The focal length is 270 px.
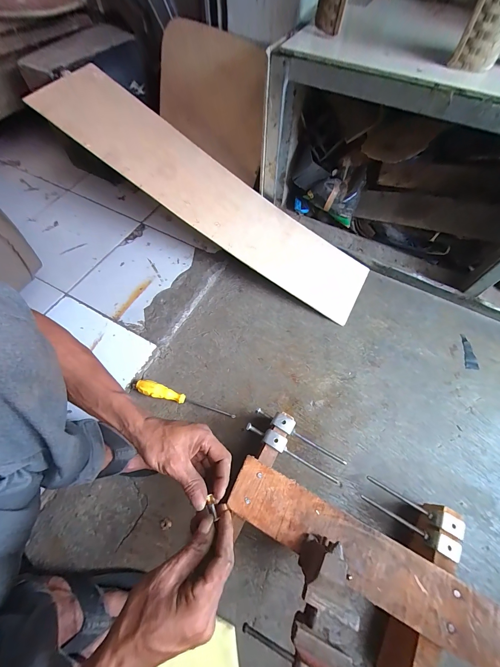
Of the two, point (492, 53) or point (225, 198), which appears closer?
point (492, 53)

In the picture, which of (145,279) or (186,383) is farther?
(145,279)

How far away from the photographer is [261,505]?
40.4cm

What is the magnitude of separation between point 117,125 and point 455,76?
0.68 m

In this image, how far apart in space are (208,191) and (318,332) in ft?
1.50

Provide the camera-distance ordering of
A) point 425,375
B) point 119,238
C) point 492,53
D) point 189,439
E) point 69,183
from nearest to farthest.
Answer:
point 189,439
point 492,53
point 425,375
point 119,238
point 69,183

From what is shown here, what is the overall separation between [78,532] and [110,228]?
0.75 m

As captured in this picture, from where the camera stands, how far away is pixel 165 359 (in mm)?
639

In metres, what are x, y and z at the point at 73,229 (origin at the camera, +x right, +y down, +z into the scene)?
(-0.516, -0.304, 0.788)

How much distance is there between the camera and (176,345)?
65.5cm

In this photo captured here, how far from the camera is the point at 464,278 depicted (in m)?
0.66

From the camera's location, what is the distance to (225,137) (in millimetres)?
1000

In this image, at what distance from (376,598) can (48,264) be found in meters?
0.97

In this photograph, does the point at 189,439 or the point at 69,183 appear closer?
the point at 189,439

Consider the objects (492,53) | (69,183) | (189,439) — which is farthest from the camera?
(69,183)

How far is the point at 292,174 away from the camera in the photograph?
74.5 cm

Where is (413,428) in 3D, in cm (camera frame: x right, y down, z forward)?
(34.3, 19.8, 56.3)

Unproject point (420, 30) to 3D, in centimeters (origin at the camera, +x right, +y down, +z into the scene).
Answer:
(43.9, -77.8, 69.1)

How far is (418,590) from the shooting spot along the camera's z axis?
1.187 ft

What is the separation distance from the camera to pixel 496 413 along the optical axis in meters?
0.58

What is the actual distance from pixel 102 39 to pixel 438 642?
1.36 meters

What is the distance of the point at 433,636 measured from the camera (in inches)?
13.43

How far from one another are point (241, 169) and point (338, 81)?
2.514 feet
